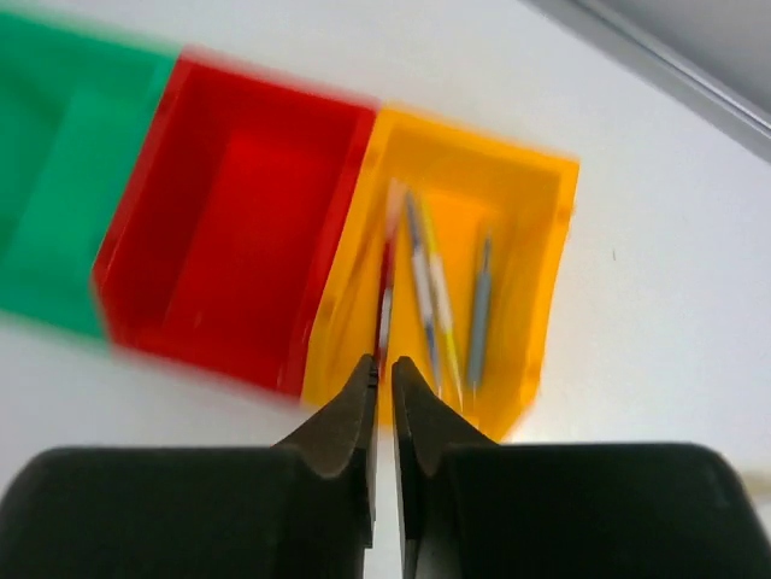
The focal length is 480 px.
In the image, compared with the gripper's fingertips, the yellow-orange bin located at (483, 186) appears higher.
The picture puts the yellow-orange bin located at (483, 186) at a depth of 12.2 inches.
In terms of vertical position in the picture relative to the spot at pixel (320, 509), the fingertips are further up.
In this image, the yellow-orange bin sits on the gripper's right.
